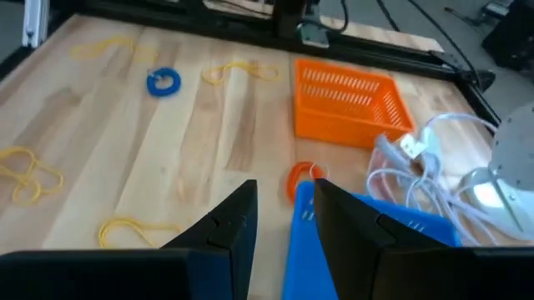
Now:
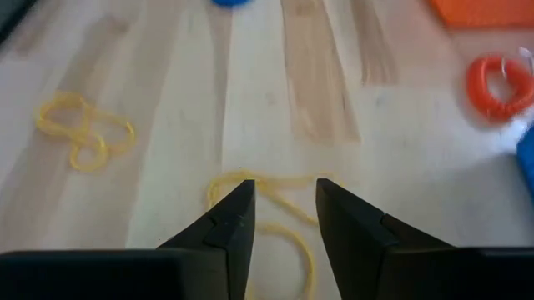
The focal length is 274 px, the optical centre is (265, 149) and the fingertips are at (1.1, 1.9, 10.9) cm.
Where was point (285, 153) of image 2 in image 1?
[159, 208]
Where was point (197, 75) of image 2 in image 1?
[118, 146]
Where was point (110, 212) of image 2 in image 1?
[32, 235]
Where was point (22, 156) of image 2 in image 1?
out of view
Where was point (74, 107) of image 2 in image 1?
[24, 158]
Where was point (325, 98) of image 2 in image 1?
[198, 174]
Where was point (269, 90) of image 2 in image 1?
[163, 164]
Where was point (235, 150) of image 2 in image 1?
[128, 201]
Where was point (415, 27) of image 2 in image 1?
[277, 133]
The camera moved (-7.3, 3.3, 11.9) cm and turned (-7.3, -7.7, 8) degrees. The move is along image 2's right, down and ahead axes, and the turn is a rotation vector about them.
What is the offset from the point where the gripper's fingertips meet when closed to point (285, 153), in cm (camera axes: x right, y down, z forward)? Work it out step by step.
Match in image 1: (159, 208)
Lens distortion: small
Corrected for the turn = (159, 208) rotated by (7.3, 7.7, -8) degrees = (207, 182)
Disparity in x = 207 - 285 = -78 px
Pixels from centre = 207 - 265 = -58 px
Depth = (focal length × move right - pixels from centre × move ahead) / disparity = (274 × (-7.3) - (-58) × 11.9) / (-78) = (-2000.2 - (-690.2)) / (-78) = -1310 / (-78) = 16.8 cm
Right of the camera = (x - centre x) × depth / focal length = (285 - 265) × 16.8 / 274 = 1.2 cm
Down from the camera = (y - centre y) × depth / focal length = (153 - 149) × 16.8 / 274 = 0.2 cm
Offset = (right, down, depth) - fingertips = (1.2, 0.2, 16.8) - (1.1, 1.9, 10.9) = (0.1, -1.7, 5.9) cm
Is that point where the fingertips would close? no
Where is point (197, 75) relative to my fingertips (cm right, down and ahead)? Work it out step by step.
Match in image 1: (118, 146)
Lens distortion: small
Corrected for the turn = (118, 146) rotated by (7.3, 7.7, -8) degrees = (160, 129)
Disparity in y = 129 - 75 = 54 px
Pixels from centre = 129 - 149 = -20 px
Depth = (focal length × move down - pixels from centre × move ahead) / disparity = (274 × 3.3 - (-20) × 11.9) / 54 = (904.2 - (-238)) / 54 = 1142.2 / 54 = 21.2 cm
Right of the camera = (x - centre x) × depth / focal length = (197 - 265) × 21.2 / 274 = -5.3 cm
Down from the camera = (y - centre y) × depth / focal length = (75 - 149) × 21.2 / 274 = -5.7 cm
Offset = (right, down, depth) - fingertips = (-5.3, -5.7, 21.2) - (1.1, 1.9, 10.9) = (-6.4, -7.6, 10.3) cm
Is that point where the fingertips would close? no
